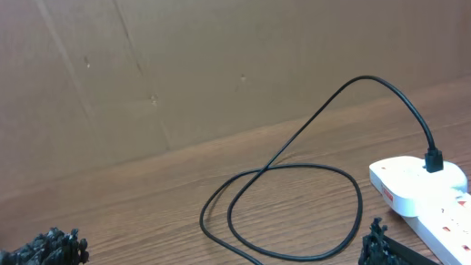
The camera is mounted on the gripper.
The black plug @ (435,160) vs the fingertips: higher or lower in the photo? higher
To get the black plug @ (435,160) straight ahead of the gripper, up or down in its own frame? down
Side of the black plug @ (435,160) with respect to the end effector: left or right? right
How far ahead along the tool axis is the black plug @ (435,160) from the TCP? roughly 20.4 centimetres
